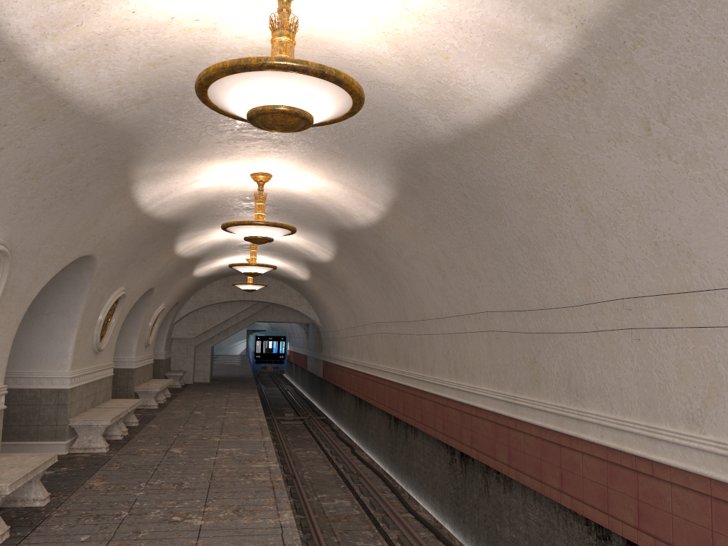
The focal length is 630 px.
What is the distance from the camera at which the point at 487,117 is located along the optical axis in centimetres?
487

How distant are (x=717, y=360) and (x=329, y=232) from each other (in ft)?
26.5

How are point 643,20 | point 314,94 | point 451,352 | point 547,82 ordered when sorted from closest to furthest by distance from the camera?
1. point 643,20
2. point 314,94
3. point 547,82
4. point 451,352

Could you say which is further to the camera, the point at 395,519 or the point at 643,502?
the point at 395,519

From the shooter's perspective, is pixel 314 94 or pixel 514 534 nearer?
pixel 314 94

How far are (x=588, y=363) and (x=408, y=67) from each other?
296 cm

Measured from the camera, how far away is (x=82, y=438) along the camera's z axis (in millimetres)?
9676

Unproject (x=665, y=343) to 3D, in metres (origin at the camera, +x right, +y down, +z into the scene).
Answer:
(2.15, 0.50, 4.49)

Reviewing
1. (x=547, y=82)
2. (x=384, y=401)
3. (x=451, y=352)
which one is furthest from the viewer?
(x=384, y=401)

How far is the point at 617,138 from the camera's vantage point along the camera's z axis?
13.1ft

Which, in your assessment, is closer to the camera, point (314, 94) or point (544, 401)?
point (314, 94)

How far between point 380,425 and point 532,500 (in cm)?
758

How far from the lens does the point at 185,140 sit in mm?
6634

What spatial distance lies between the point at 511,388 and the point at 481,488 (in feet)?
6.01

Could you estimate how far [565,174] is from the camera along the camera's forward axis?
15.5 ft

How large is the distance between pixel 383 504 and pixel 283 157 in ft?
19.9

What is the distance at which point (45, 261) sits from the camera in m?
6.99

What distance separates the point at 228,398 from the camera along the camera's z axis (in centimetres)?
1832

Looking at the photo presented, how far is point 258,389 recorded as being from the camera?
33.6 metres

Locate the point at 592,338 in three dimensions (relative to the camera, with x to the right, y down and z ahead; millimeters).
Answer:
(1962, 565, 5413)

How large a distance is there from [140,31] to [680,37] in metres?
3.27

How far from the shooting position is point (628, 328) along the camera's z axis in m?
4.81

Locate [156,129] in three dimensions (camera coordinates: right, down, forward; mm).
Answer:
(-1985, -1372, 6040)
